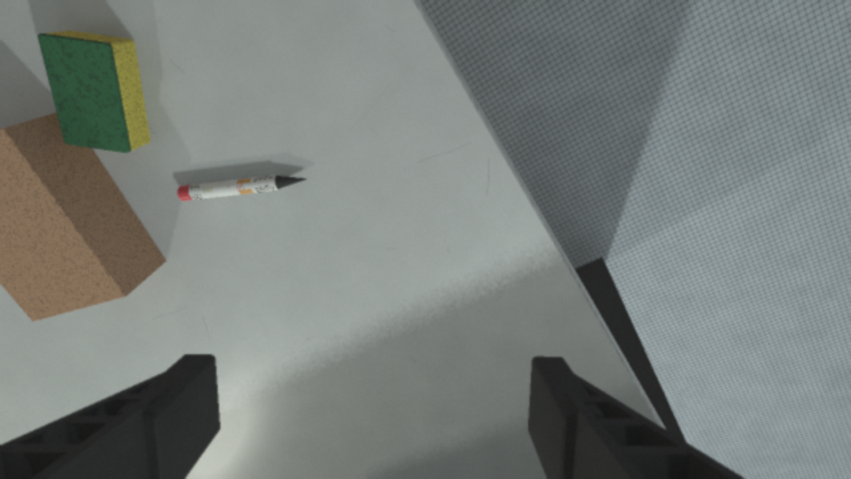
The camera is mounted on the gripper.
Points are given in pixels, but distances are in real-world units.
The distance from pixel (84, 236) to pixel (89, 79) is 14.1 cm.
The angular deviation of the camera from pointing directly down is 29 deg.
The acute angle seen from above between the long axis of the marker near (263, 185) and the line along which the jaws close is 10 deg.
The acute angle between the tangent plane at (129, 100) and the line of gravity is 1 deg.
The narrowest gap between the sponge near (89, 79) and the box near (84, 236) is 1.0 cm.
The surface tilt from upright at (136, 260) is 0 deg.
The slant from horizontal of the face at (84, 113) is 0 deg.
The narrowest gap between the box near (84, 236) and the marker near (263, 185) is 6.7 cm.
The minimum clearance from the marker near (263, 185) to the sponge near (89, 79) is 4.8 cm.
